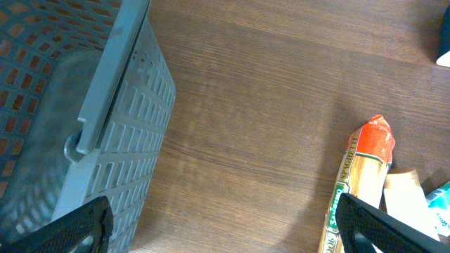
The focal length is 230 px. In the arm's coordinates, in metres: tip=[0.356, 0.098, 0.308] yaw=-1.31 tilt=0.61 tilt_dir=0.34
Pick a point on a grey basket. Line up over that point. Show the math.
Grey basket: at (79, 35)
Where the gripper would land: (234, 173)
Error right in the picture ≈ -0.264 m
Error up in the picture ≈ 0.229 m
Picture right, in the arm's axes = (cos(yaw), sin(yaw)) = (cos(-1.31), sin(-1.31)) = (0.258, -0.966)
Picture up, in the arm's axes = (-sin(yaw), cos(yaw)) = (0.966, 0.258)
Move = error right * picture right + error up * picture up = -0.264 * (0.258, -0.966) + 0.229 * (0.966, 0.258) = (0.153, 0.314) m
Goal = tip + move = (0.356, 0.098) + (0.153, 0.314) = (0.509, 0.412) m
Length of the move = sqrt(0.153^2 + 0.314^2) = 0.349 m
Lined up already (within 0.02 m)? 0.349 >= 0.02, so no
